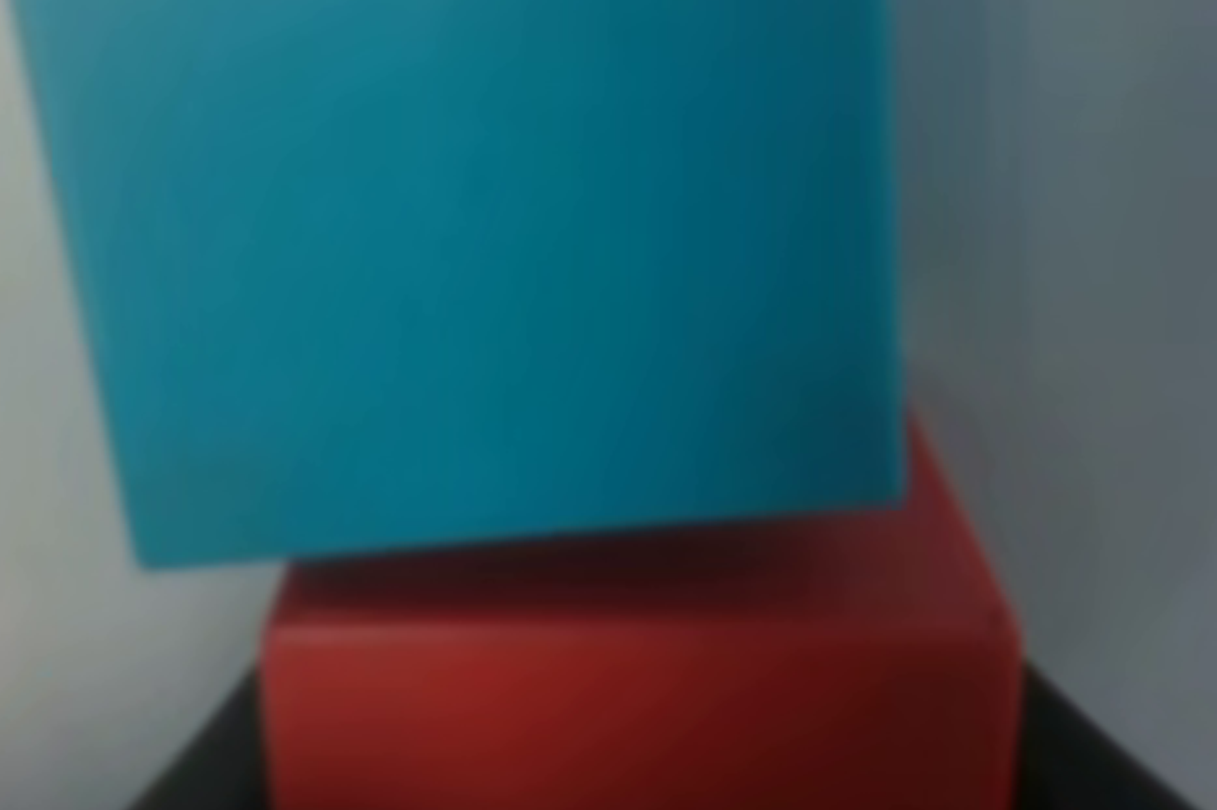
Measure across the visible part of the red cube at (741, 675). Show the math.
Real size: about 4.5 cm
Edges: (261, 675), (1020, 675)
Apparent size = 1020 - 261 = 759 px
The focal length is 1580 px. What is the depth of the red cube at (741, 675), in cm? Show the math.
Depth = focal length * real size / apparent size = 1580 * 4.5 / 759 = 9.4 cm
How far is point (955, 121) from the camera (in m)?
0.118
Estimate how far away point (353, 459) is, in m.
0.085
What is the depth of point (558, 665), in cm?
9.5
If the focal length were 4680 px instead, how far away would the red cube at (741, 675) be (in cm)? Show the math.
Depth = focal length * real size / apparent size = 4680 * 4.5 / 759 = 27.7 cm
